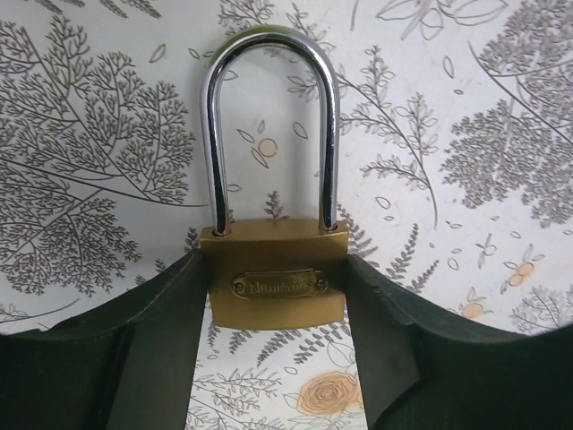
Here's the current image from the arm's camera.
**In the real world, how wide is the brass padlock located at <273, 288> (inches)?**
1.9 in

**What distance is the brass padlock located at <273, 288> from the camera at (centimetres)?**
13.9 cm

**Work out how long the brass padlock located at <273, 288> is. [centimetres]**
11.3 cm

